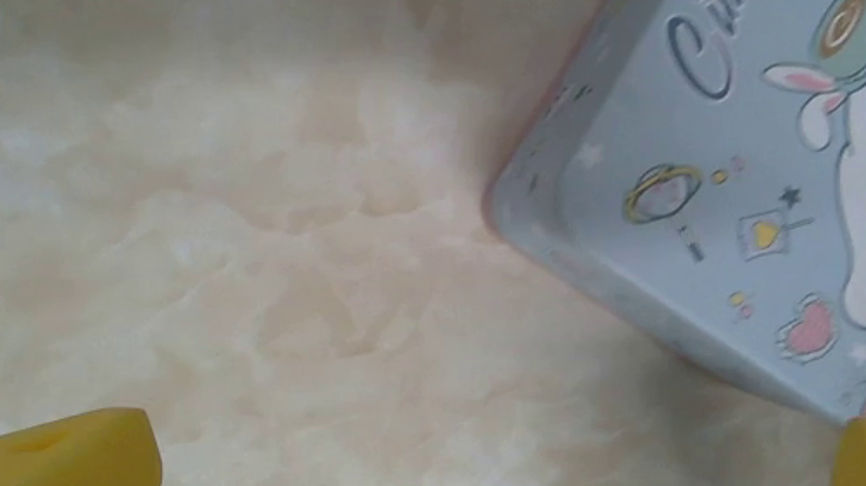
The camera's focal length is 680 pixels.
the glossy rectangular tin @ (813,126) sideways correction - right: 8.3 cm
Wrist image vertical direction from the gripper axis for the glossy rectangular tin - up
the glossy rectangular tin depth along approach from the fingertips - 9.8 cm
